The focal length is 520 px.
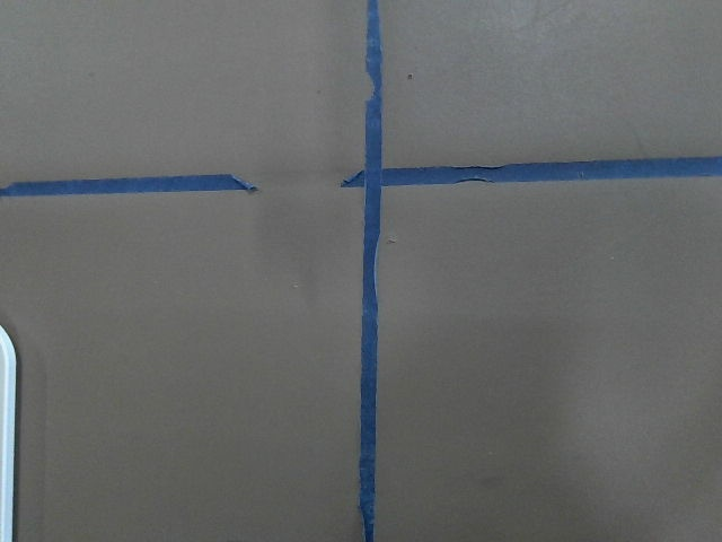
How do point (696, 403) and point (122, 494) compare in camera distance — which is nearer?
point (696, 403)

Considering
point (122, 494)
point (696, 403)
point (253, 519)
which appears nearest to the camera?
point (696, 403)

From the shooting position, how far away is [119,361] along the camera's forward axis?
34.5 centimetres

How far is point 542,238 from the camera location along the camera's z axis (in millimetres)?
286

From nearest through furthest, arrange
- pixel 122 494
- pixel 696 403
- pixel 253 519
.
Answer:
pixel 696 403 → pixel 253 519 → pixel 122 494

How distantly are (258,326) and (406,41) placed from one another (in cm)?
19.1

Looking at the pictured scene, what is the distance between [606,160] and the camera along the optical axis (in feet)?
0.914

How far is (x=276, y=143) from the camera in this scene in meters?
0.320

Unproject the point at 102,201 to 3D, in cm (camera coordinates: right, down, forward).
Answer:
(-17.4, -4.5, 34.8)

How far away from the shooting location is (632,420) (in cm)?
27.6

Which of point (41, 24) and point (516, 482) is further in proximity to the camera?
point (41, 24)

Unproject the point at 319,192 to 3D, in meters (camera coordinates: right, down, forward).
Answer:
(-0.026, -0.046, 0.314)

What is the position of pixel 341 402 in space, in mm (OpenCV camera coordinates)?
(-13, 79, 311)

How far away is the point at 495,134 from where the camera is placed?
0.956ft

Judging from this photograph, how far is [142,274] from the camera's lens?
0.341m

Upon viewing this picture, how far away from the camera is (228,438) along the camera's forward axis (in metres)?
0.327

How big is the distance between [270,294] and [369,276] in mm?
64

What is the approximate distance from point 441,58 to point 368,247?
0.116 metres

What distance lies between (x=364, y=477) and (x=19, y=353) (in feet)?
0.835

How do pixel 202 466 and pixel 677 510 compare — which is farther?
pixel 202 466

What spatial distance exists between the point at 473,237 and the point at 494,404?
94mm

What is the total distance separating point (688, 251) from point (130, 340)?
335 millimetres

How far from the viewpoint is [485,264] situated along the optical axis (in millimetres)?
292
